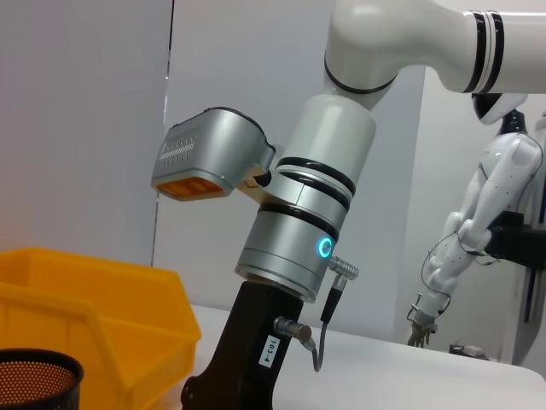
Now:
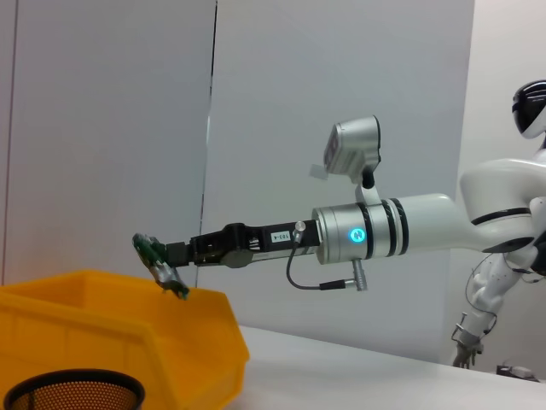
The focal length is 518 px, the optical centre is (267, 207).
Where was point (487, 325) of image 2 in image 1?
[441, 305]
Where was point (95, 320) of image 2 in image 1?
[36, 298]
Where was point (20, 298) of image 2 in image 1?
out of view
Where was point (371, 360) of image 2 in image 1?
[325, 339]
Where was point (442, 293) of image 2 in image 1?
[396, 273]
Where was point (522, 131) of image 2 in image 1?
[480, 117]
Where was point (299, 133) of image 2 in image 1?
[259, 111]
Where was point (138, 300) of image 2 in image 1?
[86, 278]
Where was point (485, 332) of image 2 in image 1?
[439, 312]
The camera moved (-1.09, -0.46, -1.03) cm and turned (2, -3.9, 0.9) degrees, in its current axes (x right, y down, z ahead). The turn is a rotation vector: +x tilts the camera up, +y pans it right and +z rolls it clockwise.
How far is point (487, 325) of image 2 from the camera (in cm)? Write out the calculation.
Match in image 1: (441, 305)
Lens distortion: small
Corrected for the turn = (441, 305) rotated by (-2, 3.9, -0.9) degrees = (484, 324)
Parallax in x = 484 − 487 = -3 px, too small to triangulate
Depth by eye ≈ 189.4 cm
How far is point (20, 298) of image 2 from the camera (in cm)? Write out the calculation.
Match in image 1: out of view, so can't triangulate
Depth by eye ≈ 47.4 cm
